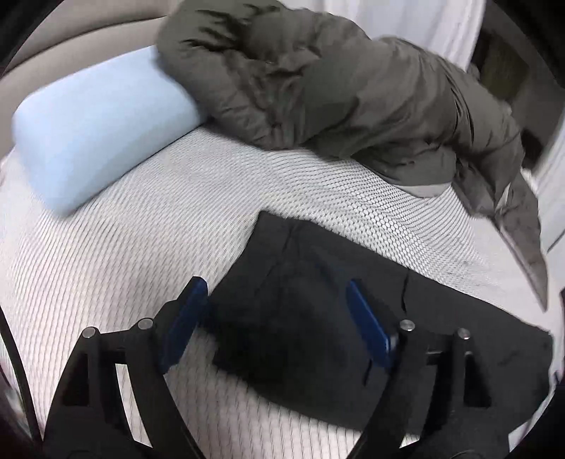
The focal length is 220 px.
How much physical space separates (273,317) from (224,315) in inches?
1.92

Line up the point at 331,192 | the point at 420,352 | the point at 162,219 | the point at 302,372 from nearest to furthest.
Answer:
the point at 420,352, the point at 302,372, the point at 162,219, the point at 331,192

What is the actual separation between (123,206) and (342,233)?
1.084 feet

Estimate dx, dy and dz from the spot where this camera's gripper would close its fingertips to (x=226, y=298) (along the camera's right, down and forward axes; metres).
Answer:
(-0.052, 0.038, 0.082)

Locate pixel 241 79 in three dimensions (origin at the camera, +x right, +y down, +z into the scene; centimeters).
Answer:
(-7.1, -28.9, 35.1)

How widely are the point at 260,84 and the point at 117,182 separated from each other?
0.312 m

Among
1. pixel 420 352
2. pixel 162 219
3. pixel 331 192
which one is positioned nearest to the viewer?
pixel 420 352

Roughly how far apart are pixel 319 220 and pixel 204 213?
168 millimetres

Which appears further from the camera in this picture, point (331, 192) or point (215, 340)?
point (331, 192)

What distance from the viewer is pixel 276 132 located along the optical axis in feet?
1.282

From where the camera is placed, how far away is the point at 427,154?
1.232 ft

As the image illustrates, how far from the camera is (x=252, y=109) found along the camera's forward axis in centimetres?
36.9

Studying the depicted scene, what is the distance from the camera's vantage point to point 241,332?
0.630ft

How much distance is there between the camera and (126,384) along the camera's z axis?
0.426 ft

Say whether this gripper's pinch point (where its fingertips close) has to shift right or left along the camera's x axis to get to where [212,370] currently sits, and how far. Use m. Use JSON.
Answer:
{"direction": "left", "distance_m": 0.061}

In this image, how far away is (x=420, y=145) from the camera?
357mm

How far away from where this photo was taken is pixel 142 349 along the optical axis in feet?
0.190

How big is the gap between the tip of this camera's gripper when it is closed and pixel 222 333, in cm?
10.4

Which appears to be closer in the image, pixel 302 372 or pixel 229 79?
pixel 302 372

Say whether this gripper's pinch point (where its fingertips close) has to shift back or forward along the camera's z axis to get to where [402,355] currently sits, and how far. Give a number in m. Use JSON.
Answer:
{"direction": "back", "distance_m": 0.074}

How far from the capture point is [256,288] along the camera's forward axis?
0.224 meters

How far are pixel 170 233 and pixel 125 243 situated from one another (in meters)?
0.065

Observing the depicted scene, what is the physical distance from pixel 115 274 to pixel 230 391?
0.181 metres

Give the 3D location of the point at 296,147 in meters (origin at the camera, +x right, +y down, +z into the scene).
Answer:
(0.040, -0.165, 0.428)

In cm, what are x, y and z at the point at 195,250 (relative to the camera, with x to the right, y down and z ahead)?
(-9.8, 2.7, 24.9)

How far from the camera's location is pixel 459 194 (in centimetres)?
47.3
